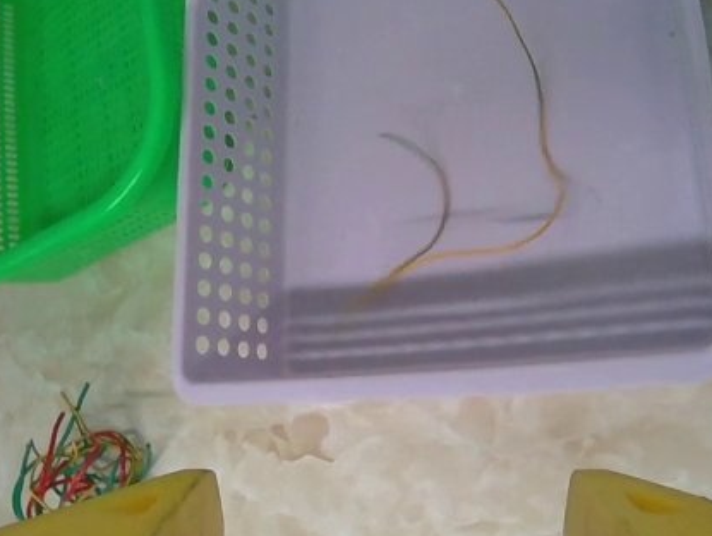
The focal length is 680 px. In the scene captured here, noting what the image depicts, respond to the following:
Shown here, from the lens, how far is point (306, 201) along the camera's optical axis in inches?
16.36

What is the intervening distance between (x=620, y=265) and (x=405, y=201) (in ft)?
0.40

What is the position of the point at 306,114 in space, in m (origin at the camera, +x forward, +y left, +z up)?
(0.428, 0.031, 0.098)

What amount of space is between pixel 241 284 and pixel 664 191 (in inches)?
8.83

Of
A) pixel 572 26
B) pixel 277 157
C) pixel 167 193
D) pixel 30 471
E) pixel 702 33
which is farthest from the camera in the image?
pixel 30 471

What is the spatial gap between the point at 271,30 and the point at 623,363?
315 mm

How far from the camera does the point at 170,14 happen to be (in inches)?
14.93

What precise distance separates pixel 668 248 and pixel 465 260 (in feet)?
0.33

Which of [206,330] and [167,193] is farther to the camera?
[167,193]

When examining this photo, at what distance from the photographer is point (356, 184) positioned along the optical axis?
399 mm

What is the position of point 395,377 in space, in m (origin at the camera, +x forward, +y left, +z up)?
(0.273, -0.016, -0.044)

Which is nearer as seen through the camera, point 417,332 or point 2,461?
point 417,332

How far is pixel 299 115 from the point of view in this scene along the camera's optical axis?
16.95 inches

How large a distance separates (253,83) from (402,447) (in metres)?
0.23

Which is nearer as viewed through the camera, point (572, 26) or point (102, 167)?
point (572, 26)

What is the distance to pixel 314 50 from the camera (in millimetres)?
434

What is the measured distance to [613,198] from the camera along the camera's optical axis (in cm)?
32.0

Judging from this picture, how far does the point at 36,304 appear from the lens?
0.53 m

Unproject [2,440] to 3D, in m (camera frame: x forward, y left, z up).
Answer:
(0.523, 0.266, -0.130)

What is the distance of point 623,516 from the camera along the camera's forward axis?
0.07 metres

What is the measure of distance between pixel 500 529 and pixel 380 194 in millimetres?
188

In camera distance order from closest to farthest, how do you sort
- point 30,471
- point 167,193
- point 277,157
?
point 167,193 < point 277,157 < point 30,471

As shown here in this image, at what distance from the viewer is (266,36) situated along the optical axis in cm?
42.9
